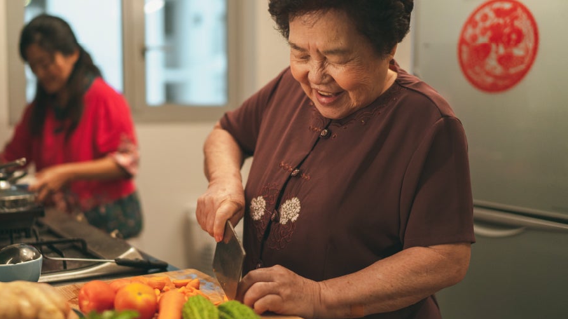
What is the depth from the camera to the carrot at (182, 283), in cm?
114.7
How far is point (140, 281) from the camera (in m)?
1.11
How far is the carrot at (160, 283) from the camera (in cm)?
111.0
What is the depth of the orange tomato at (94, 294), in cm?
94.7
